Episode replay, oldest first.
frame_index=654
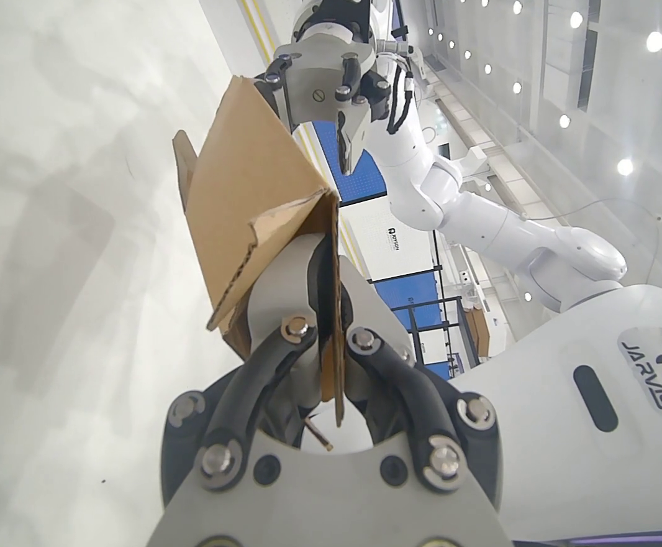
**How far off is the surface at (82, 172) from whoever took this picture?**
Depth: 0.23 metres.

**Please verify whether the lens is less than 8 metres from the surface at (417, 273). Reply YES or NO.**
YES.

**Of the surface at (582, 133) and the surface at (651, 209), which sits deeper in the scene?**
the surface at (582, 133)

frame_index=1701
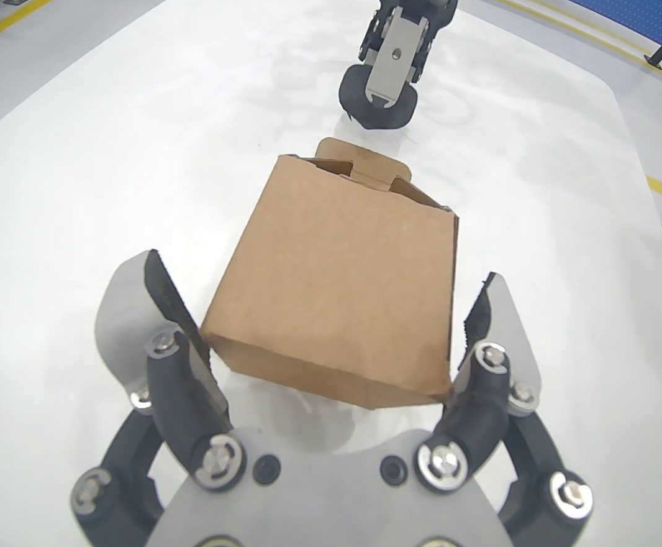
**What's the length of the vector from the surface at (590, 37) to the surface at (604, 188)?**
The distance is about 2.95 metres.

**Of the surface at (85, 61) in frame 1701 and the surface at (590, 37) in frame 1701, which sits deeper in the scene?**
The surface at (590, 37) in frame 1701 is the more distant one.

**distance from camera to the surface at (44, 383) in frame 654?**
Approximately 0.18 metres.

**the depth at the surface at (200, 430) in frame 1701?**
0.07 metres.

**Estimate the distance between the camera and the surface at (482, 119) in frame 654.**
The camera is 5.81 metres from the surface at (482, 119) in frame 654.

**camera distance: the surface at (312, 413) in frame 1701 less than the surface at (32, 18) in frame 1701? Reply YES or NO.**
YES.

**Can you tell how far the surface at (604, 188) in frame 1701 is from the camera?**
The camera is 0.30 metres from the surface at (604, 188) in frame 1701.

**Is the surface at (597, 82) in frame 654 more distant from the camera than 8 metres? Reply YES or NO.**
NO.

